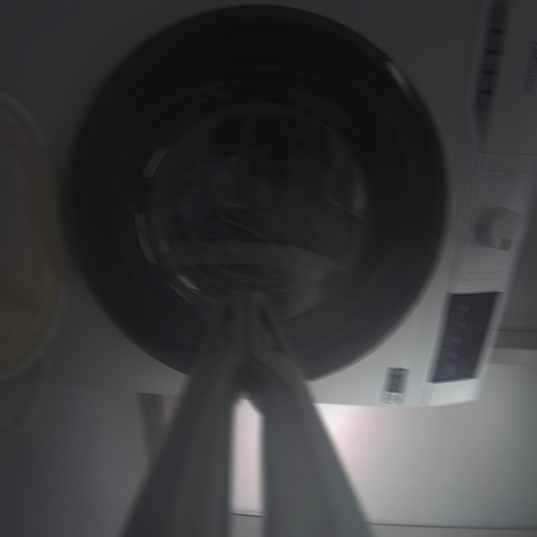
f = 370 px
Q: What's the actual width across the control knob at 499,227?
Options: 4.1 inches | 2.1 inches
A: 2.1 inches
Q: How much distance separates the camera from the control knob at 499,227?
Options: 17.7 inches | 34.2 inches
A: 17.7 inches
